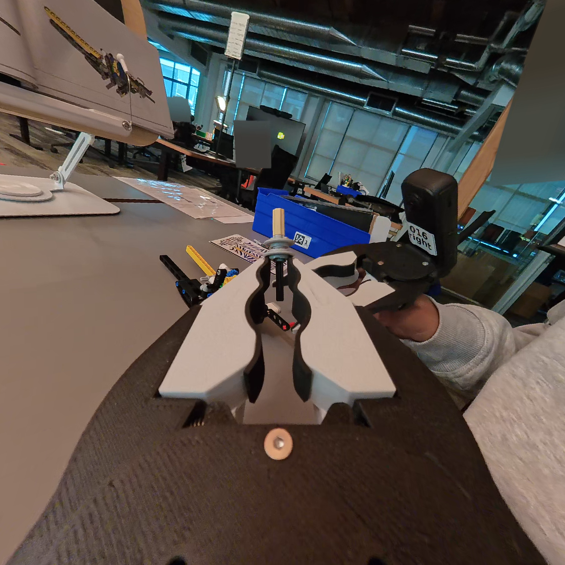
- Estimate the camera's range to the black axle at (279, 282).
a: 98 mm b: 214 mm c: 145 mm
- c
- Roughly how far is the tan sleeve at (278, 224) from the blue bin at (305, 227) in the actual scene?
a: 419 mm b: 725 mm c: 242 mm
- a
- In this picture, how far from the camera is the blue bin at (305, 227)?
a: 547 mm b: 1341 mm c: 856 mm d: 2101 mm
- a
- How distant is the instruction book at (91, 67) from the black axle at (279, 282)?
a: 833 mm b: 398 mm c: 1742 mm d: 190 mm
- b
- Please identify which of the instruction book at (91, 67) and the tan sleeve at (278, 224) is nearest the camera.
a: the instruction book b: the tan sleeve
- b
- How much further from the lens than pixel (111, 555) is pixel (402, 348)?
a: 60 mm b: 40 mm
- b
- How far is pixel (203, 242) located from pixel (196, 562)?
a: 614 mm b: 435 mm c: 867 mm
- b
